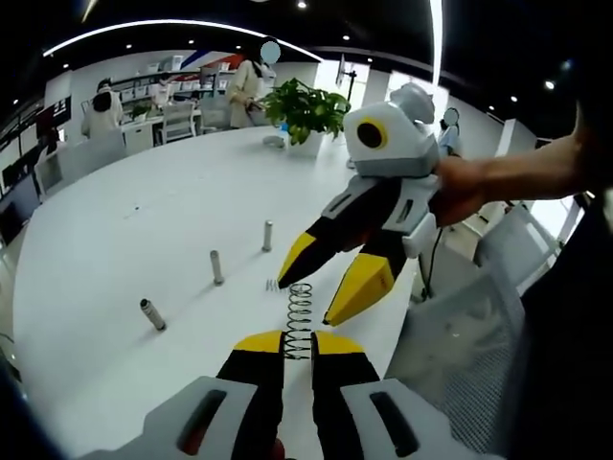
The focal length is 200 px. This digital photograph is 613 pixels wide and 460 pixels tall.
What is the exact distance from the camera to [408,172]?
0.139 meters

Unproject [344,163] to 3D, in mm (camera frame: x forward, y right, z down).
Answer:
(839, 189, -332)

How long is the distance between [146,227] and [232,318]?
0.280 metres

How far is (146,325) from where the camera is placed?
0.189 meters

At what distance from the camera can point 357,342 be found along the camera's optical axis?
23.3 centimetres

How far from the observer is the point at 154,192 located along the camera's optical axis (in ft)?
1.423

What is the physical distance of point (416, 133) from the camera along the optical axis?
0.117 metres

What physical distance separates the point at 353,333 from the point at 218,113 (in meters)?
2.965

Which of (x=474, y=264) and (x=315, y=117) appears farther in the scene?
(x=474, y=264)

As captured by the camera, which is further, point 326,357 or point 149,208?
point 149,208

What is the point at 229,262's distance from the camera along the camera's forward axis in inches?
12.07

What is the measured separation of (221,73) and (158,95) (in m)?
2.206

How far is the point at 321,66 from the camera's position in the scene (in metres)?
4.303

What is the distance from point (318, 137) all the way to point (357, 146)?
0.673 m

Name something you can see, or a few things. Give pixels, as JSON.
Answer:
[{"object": "spring", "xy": [299, 309]}]

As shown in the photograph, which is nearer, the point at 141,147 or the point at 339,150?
the point at 339,150

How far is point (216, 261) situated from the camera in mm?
242

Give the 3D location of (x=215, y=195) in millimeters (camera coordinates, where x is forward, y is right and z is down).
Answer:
(460, -210, -107)
